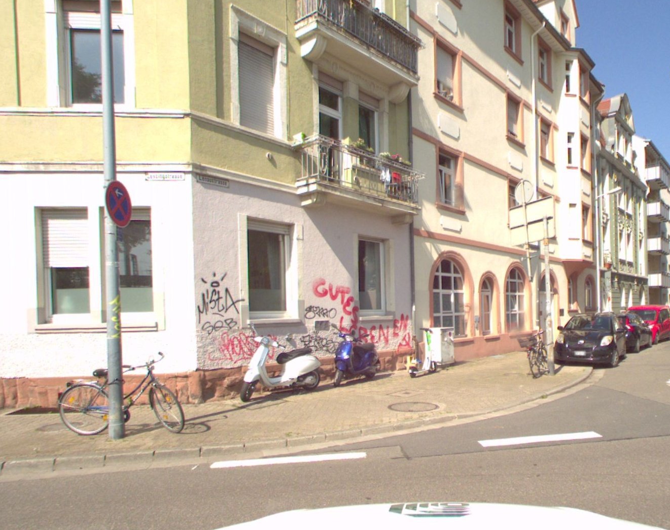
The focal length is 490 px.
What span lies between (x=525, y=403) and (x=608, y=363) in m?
5.93

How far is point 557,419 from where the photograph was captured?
6.45 metres

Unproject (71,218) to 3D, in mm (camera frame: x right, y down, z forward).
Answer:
(-4534, -763, 9830)

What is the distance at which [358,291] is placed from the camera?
1219cm

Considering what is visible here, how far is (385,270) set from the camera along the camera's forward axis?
13250 mm

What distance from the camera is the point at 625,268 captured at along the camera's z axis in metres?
29.9

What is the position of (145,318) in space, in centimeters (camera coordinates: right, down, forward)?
(-332, 98, 958)

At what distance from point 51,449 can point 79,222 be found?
14.8 feet

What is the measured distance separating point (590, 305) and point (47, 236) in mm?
24527

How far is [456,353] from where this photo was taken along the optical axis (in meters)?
14.9

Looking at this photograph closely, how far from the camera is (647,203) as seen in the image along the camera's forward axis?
35285 mm

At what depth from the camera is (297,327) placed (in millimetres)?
10822

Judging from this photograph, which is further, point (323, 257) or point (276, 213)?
point (323, 257)

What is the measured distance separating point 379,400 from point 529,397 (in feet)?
9.11

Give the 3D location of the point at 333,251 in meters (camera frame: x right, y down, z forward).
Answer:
(0.06, -0.29, 11.74)

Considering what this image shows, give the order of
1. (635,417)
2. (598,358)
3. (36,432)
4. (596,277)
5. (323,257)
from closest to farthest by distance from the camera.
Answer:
(635,417)
(36,432)
(323,257)
(598,358)
(596,277)

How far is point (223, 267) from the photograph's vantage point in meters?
9.73

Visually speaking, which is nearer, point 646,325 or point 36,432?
point 36,432

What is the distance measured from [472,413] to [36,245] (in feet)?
26.3

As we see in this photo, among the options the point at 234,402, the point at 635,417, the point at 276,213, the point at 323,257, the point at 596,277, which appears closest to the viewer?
the point at 635,417

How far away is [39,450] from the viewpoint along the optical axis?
21.3 feet

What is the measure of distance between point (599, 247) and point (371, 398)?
72.4 ft

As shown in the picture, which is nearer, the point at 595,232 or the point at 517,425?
the point at 517,425
